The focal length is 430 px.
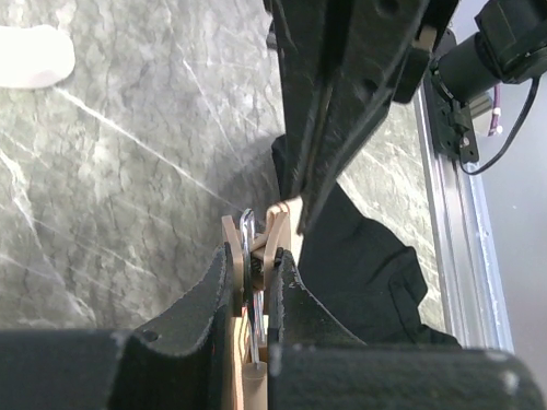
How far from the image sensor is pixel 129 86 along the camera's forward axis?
300mm

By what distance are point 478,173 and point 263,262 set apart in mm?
405

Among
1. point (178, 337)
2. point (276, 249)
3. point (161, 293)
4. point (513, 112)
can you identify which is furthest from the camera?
point (513, 112)

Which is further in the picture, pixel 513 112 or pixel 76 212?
pixel 513 112

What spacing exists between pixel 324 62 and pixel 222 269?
0.09 metres

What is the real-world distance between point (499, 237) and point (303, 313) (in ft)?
1.51

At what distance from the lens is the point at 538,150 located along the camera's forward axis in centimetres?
60.7

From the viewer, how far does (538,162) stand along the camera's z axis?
23.36 inches

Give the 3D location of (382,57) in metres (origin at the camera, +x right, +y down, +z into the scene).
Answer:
(0.037, -0.050, 0.145)

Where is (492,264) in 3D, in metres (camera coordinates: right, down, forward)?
(0.235, 0.063, 0.454)

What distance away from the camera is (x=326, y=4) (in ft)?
0.45

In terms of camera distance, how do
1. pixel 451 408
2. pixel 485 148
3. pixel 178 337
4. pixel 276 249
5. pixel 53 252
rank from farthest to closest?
pixel 485 148
pixel 53 252
pixel 276 249
pixel 178 337
pixel 451 408

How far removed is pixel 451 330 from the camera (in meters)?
0.39

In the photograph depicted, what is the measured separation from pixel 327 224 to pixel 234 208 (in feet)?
0.27

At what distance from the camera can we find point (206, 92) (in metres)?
0.33

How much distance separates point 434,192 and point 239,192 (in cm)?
23.1

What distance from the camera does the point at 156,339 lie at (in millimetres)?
72

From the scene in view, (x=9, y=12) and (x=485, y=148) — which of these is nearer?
(x=9, y=12)

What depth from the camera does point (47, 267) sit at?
0.24 meters

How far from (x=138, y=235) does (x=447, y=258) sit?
30.1 cm

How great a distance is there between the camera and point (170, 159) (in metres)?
0.30

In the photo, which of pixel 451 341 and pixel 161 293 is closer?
pixel 161 293

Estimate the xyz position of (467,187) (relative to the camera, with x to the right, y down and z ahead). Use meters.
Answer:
(0.219, -0.020, 0.479)
